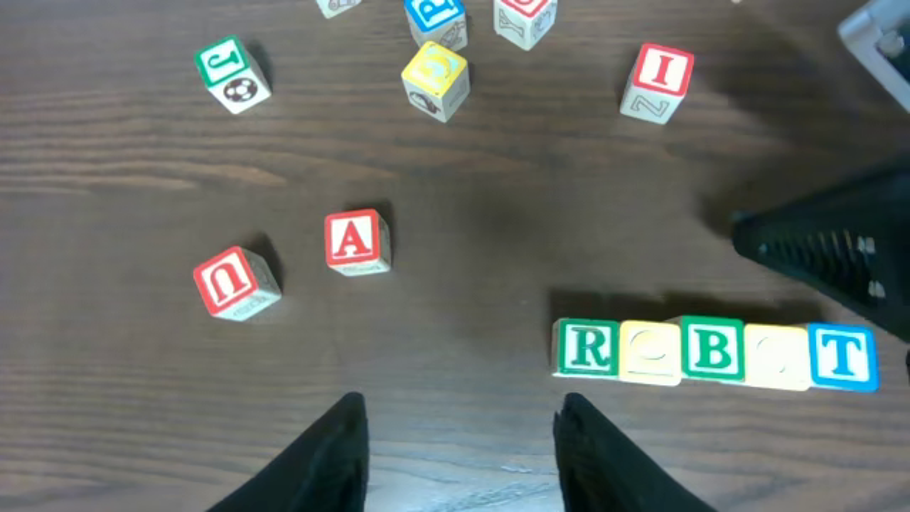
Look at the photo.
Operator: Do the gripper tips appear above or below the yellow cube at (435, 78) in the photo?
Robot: below
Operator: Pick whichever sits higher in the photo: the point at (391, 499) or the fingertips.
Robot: the fingertips
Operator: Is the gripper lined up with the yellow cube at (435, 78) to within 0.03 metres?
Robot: no
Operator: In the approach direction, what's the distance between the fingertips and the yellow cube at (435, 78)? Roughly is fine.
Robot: around 0.22 metres
